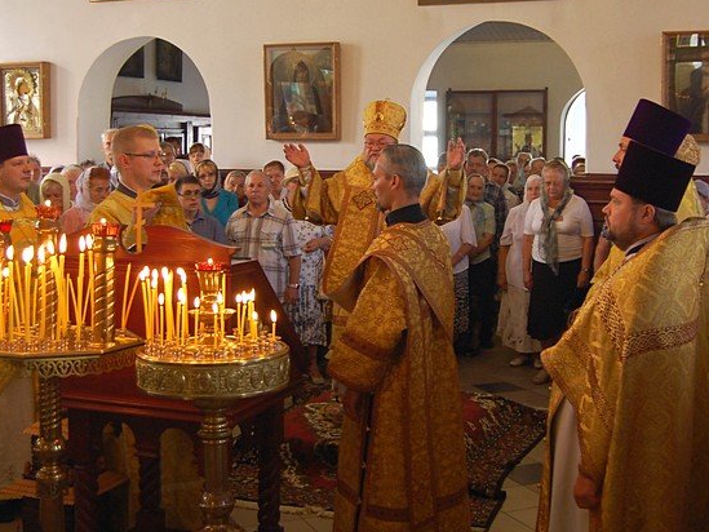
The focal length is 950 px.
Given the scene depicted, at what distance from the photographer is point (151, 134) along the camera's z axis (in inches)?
178

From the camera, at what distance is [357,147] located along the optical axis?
11.2 metres

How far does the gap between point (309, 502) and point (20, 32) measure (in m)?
9.54

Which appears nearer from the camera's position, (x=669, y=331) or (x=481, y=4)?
(x=669, y=331)

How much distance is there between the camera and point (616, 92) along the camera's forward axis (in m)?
10.2

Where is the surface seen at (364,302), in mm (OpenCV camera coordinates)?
(40, 140, 3682)

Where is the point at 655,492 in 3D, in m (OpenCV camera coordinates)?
(0.98, 0.74, 3.14)

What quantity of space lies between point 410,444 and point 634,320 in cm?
109

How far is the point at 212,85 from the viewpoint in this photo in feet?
38.9

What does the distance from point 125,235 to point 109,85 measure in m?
9.47

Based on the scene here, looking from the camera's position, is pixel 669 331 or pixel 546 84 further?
pixel 546 84

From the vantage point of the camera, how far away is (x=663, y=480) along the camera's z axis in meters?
3.14

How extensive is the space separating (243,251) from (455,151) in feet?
7.92

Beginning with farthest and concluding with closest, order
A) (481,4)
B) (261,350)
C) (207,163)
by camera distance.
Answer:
(481,4) → (207,163) → (261,350)

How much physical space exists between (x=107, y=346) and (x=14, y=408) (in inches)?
94.7

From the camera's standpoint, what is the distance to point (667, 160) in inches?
121

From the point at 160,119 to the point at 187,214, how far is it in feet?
34.5

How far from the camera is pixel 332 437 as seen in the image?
6.15m

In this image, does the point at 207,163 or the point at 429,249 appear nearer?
the point at 429,249

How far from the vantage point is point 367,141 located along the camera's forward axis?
5.11 m

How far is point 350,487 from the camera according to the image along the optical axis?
3866mm

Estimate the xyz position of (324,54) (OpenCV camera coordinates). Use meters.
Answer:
(-0.35, -2.51, 11.15)

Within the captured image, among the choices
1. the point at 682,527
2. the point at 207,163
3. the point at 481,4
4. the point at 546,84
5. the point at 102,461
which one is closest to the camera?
the point at 682,527
